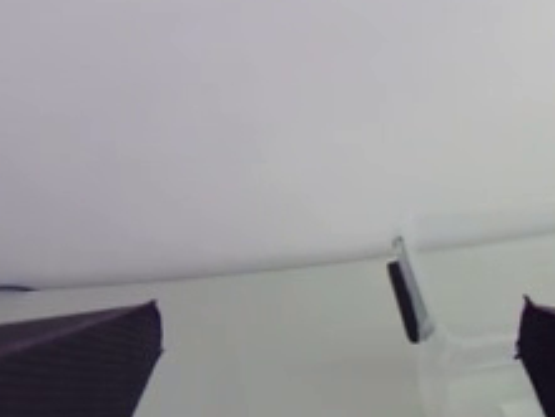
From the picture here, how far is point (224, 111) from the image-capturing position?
2.230 ft

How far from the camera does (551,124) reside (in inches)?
27.79

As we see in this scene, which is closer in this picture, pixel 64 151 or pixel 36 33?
pixel 36 33

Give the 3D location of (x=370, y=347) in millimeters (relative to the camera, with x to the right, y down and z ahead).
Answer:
(98, 152, 597)

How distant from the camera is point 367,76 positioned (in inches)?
26.30

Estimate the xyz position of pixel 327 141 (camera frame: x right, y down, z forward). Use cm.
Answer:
(6.2, -8.3, 70.2)

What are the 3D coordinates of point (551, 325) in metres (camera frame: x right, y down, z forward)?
(0.047, 0.021, 0.090)

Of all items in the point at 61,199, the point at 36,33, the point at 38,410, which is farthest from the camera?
the point at 61,199

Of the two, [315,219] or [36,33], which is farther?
[315,219]

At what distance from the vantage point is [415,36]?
64.8cm

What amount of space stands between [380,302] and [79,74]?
17.95 inches

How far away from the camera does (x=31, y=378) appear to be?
0.224 ft

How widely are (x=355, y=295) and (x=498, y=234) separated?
19.1 cm

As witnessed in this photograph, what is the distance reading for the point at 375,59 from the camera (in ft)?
2.163

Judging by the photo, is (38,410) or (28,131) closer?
(38,410)

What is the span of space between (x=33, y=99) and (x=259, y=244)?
0.351 meters

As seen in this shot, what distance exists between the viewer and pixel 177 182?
0.716 meters

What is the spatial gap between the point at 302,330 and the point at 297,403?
117mm

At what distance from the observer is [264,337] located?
0.632 meters

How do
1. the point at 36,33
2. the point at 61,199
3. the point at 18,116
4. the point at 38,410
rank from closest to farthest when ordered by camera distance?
1. the point at 38,410
2. the point at 36,33
3. the point at 18,116
4. the point at 61,199

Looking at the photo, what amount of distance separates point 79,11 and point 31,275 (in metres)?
0.378

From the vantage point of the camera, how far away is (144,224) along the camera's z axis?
740 mm

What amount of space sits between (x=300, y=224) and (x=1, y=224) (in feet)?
1.366
